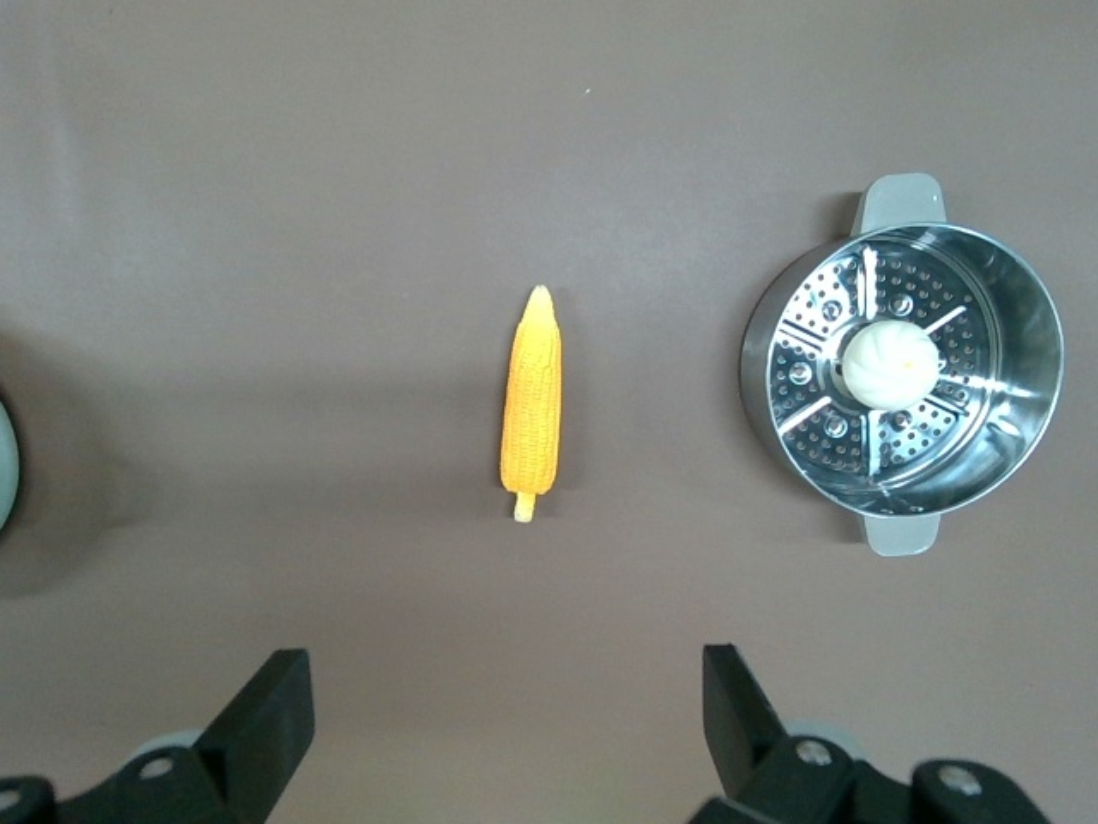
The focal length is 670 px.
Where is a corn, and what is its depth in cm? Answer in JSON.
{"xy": [532, 412], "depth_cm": 56.7}
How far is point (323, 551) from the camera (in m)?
0.626
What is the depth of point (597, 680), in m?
0.647
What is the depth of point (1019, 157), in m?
0.570
